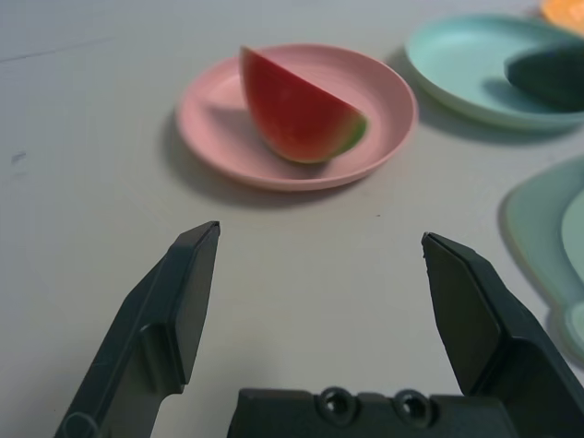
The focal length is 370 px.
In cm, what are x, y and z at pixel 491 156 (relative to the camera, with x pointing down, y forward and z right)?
(-4.7, 27.5, 15.1)

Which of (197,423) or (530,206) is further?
(530,206)

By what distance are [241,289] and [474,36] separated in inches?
13.54

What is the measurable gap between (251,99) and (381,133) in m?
0.108

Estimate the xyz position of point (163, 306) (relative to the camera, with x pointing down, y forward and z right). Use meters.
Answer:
(0.020, 0.083, -0.029)

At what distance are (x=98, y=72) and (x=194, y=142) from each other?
21.0cm

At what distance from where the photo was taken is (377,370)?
186mm

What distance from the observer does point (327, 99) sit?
9.23 inches

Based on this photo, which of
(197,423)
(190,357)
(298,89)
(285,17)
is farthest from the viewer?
(285,17)

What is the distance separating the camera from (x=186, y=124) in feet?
0.947

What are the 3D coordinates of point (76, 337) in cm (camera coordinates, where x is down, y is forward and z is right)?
(6.8, 20.8, -12.4)

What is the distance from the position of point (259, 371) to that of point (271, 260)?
6.8cm

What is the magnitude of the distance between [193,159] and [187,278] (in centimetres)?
22.1

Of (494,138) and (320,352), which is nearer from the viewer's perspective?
(320,352)

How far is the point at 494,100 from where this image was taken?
307 millimetres

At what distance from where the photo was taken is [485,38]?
0.364 metres

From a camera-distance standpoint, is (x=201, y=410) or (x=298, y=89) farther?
(x=298, y=89)

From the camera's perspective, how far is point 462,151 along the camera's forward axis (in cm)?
28.0

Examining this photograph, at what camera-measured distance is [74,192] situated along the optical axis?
28.4cm

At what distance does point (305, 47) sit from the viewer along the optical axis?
34.9 cm

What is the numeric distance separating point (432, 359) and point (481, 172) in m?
0.147

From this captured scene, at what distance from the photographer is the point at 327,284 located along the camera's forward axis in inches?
8.62

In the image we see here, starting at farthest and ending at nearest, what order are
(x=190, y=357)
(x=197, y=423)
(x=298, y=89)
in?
(x=298, y=89) > (x=197, y=423) > (x=190, y=357)
